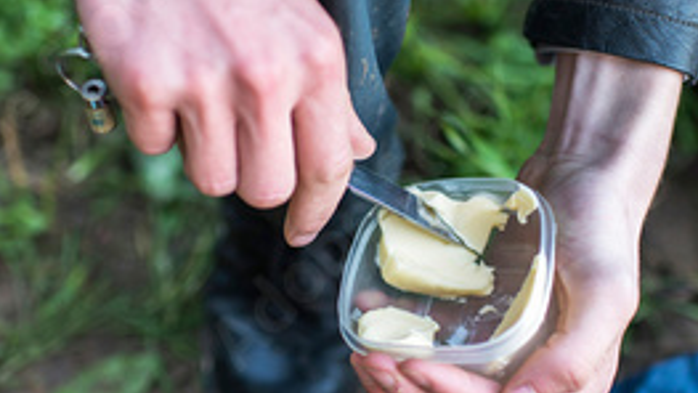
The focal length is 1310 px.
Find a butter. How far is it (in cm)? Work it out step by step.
Pixel: (436, 253)
Edge pixels: (380, 272), (505, 221)
Size in the image = sqrt((505 - 380)^2 + (272 - 221)^2) = 135 px
True size ≈ 6.4 cm
Distance from the camera = focal length * true size / size in the image = 1310 * 6.4 / 135 = 62.1 cm
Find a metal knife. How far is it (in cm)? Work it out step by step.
Pixel: (402, 205)
Edge pixels: (351, 173), (479, 253)
Size in the image = sqrt((479 - 351)^2 + (253 - 173)^2) = 151 px
True size ≈ 7.0 cm
Distance from the camera = focal length * true size / size in the image = 1310 * 7.0 / 151 = 60.7 cm
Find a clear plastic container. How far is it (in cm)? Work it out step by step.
Pixel: (463, 312)
Edge pixels: (341, 317), (553, 266)
Size in the image = sqrt((553 - 341)^2 + (317 - 266)^2) = 218 px
True size ≈ 10.2 cm
Distance from the camera = focal length * true size / size in the image = 1310 * 10.2 / 218 = 61.3 cm
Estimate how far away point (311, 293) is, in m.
0.775
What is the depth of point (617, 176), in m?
0.620
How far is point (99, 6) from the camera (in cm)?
50.1
